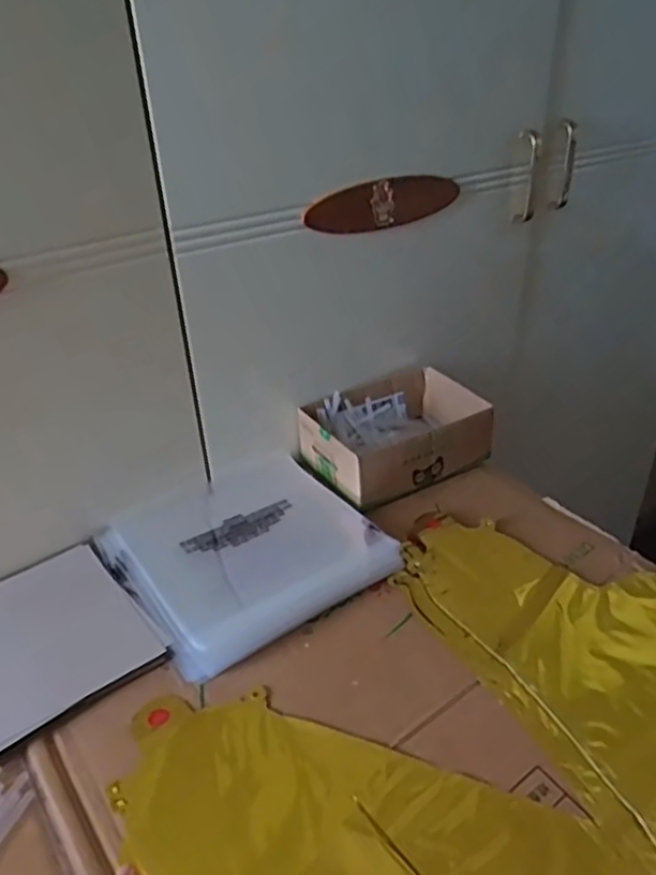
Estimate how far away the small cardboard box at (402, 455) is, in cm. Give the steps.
Endpoints: (309, 467), (487, 401)
Actual size ≈ 21.7 cm
Apparent size = √((487 - 309)² + (467 - 401)²) = 190 px
Focal length ≈ 690 px
Distance = focal length × actual size / apparent size = 690 × 21.7 / 190 = 78.8 cm
